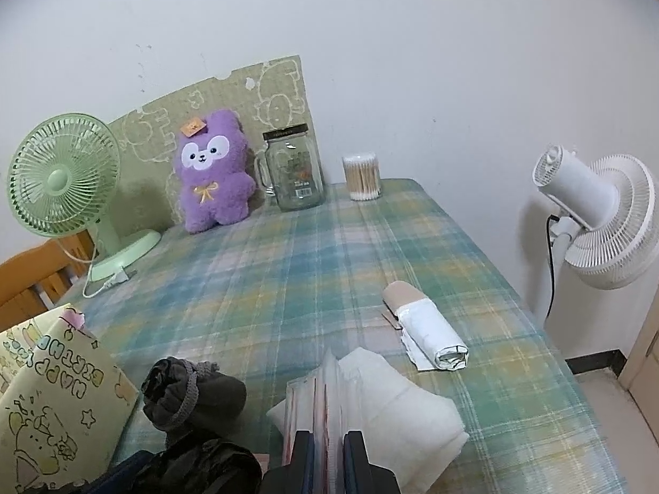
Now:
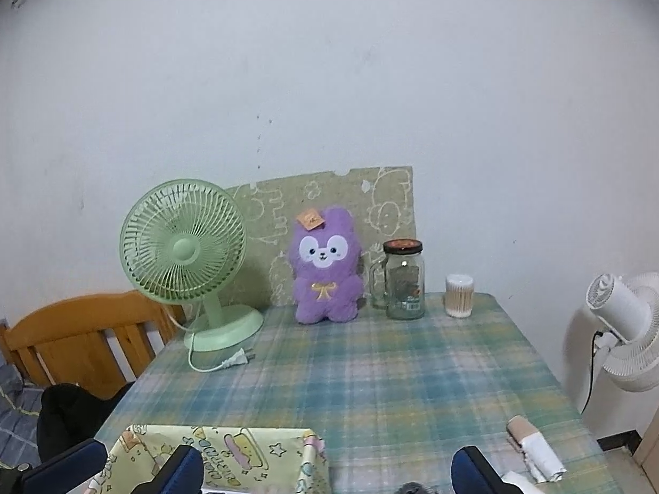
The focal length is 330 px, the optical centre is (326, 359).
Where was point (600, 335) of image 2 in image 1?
[555, 219]
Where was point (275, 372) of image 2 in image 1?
[146, 281]
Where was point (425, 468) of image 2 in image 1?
[250, 353]
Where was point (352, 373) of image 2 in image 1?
[216, 267]
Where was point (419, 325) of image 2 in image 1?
[311, 212]
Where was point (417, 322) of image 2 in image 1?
[311, 210]
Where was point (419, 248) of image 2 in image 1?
[301, 128]
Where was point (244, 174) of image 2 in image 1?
[131, 101]
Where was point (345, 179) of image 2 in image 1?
[227, 81]
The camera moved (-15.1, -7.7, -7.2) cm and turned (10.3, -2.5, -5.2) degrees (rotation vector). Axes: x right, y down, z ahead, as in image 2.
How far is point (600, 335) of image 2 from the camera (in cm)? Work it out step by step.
Match in image 1: (555, 219)
Lens distortion: too large to triangulate
Depth by eye ≈ 53.5 cm
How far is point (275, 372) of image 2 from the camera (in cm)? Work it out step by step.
Match in image 1: (146, 281)
Lens distortion: too large to triangulate
Depth by eye ≈ 50.8 cm
